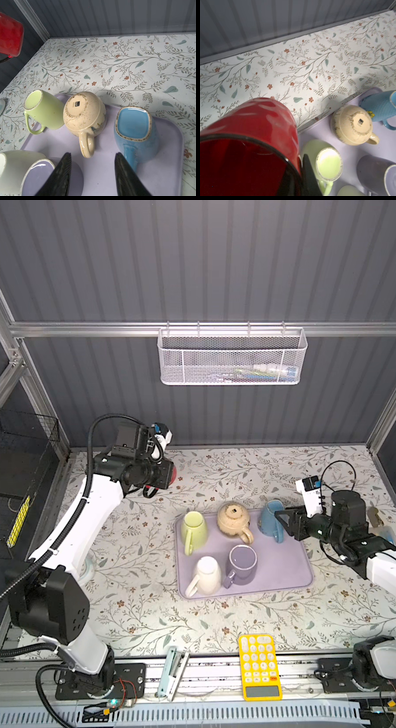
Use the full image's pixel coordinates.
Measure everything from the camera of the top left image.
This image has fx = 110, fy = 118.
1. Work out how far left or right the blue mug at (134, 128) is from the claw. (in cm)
Right by 6.0 cm
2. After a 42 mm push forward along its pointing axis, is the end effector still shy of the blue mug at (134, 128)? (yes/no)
Yes
